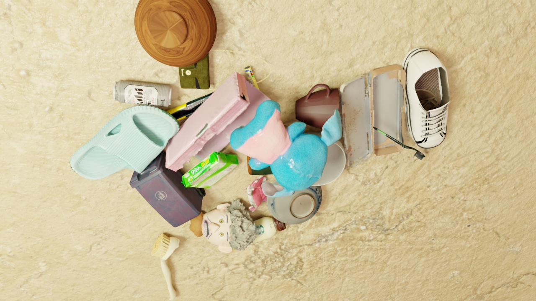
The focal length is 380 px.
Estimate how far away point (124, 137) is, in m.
0.761
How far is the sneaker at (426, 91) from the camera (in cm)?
82.8
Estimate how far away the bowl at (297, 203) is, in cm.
93.6
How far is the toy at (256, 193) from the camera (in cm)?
93.7
